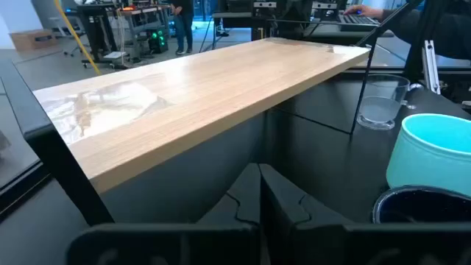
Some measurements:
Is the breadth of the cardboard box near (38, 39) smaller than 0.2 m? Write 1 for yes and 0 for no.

0

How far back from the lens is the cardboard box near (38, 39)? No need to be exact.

4.4 m

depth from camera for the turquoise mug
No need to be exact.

0.2 m

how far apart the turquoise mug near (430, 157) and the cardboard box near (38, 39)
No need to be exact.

5.9 m

